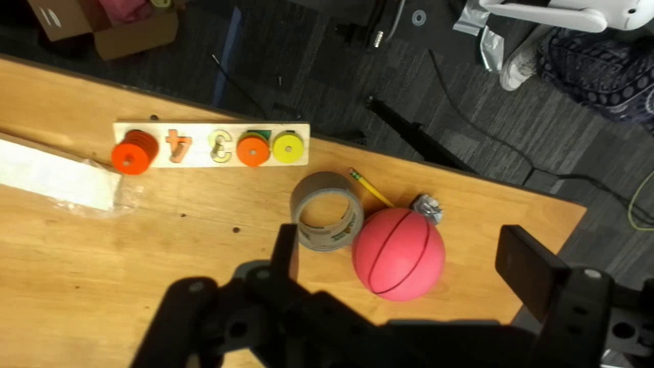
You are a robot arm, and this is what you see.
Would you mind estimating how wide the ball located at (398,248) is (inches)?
4.4 inches.
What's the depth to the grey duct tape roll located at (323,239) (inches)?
19.7 inches.
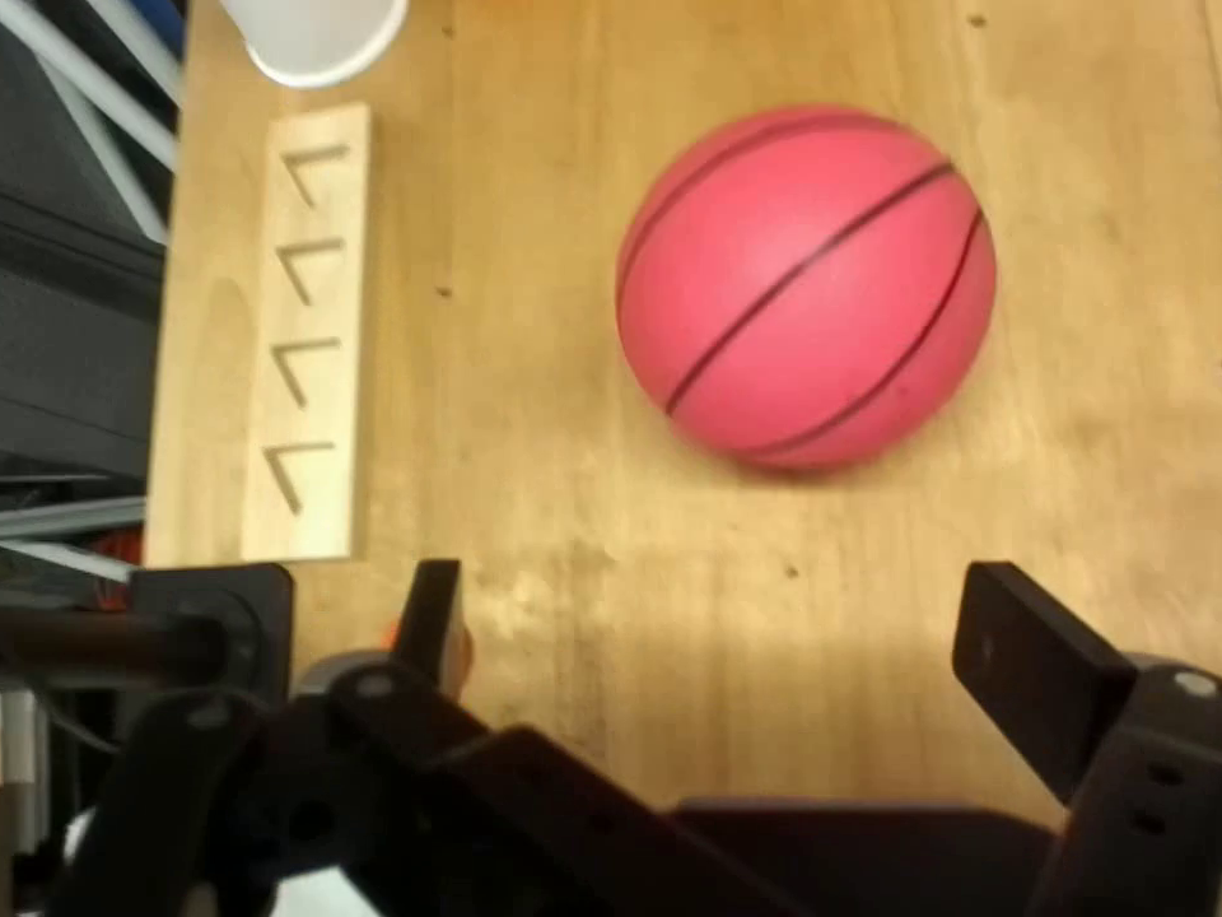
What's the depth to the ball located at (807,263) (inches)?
10.4 inches.
